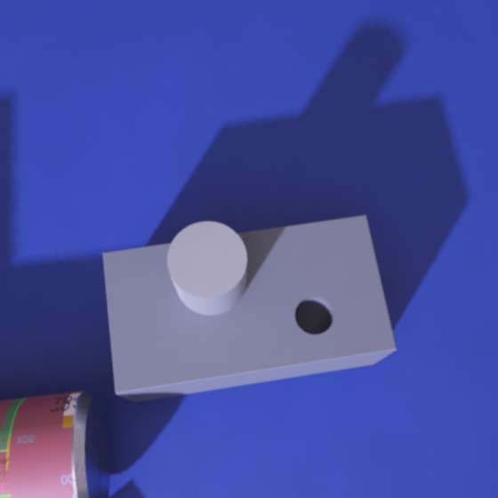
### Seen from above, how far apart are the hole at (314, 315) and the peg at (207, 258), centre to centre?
about 5.5 cm

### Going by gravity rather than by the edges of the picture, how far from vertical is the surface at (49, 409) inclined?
about 43 deg

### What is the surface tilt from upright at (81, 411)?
about 31 deg

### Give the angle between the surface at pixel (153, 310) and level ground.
about 0 deg

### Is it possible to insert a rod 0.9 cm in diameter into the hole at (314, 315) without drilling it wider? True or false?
true

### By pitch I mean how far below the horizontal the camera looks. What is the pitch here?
about 72 deg

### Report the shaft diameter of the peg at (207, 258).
about 3.6 cm

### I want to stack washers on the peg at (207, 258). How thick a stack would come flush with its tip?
about 3.8 cm

